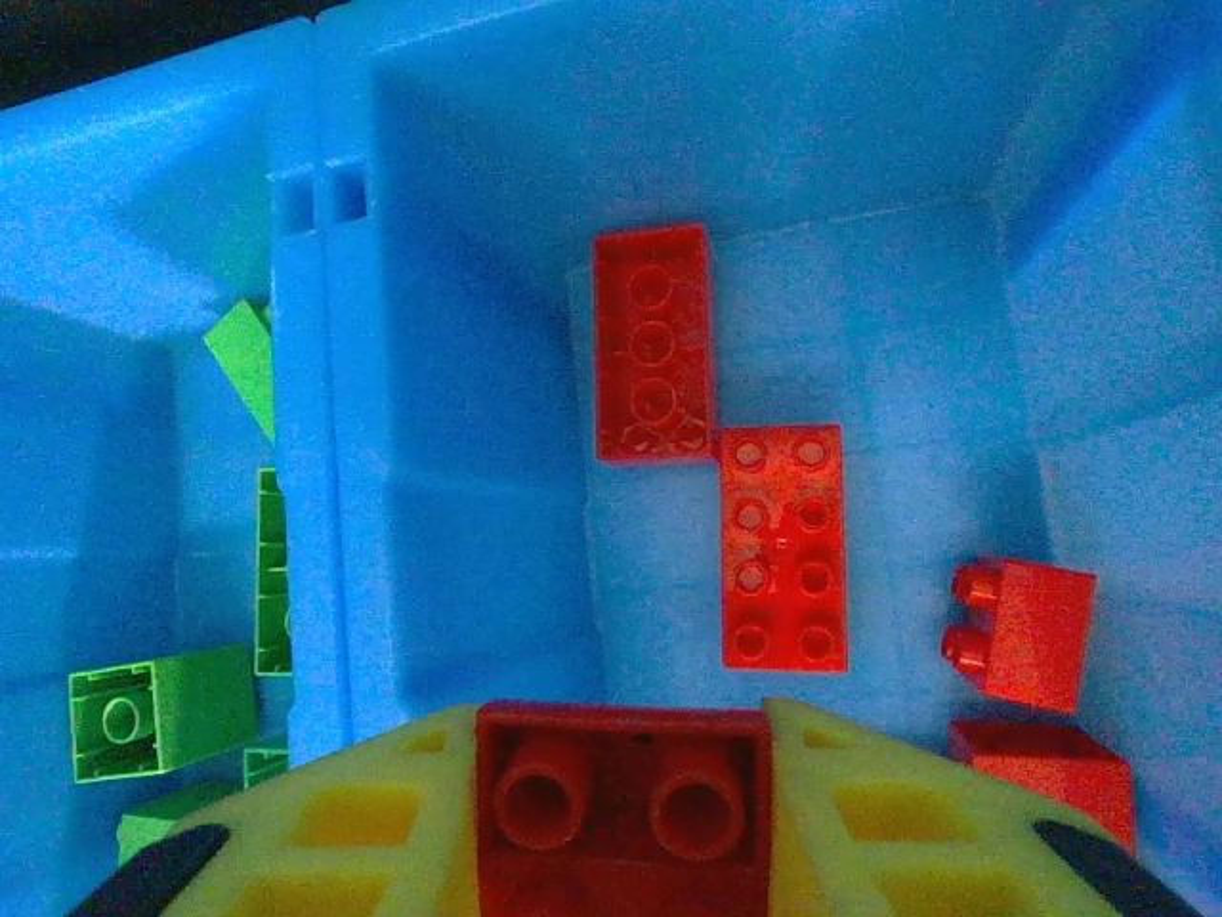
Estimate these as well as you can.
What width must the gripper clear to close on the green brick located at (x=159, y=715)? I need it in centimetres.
3.1 centimetres
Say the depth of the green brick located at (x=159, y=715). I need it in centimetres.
20.8 centimetres
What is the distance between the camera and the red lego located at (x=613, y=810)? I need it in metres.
0.080 metres
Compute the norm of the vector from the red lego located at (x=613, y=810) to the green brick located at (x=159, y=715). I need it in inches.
7.2 inches
